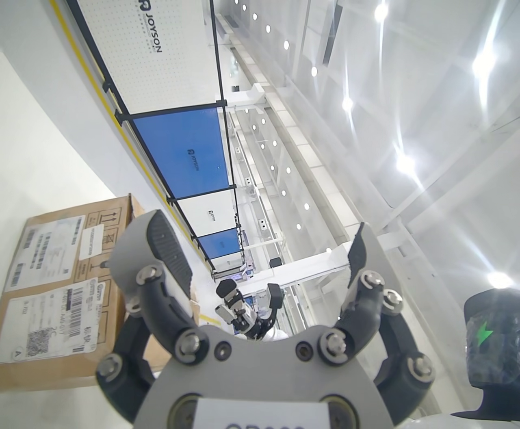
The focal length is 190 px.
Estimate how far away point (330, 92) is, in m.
5.075
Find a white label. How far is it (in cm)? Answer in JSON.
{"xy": [91, 246], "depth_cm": 25.0}
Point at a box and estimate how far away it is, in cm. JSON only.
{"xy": [55, 301], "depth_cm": 20.9}
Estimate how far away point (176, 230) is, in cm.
337.0
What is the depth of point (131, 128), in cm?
221.9
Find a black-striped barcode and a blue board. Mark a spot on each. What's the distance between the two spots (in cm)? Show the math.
Black-striped barcode: pixel (76, 304), depth: about 20.9 cm
Blue board: pixel (185, 142), depth: about 248.1 cm
Offset in the image plane: about 132.8 cm
Depth offset = 248.1 - 20.9 = 227.2 cm
Distance = sqrt(offset in the image plane^2 + depth offset^2) = sqrt(132.8^2 + 227.2^2) = 263.2 cm
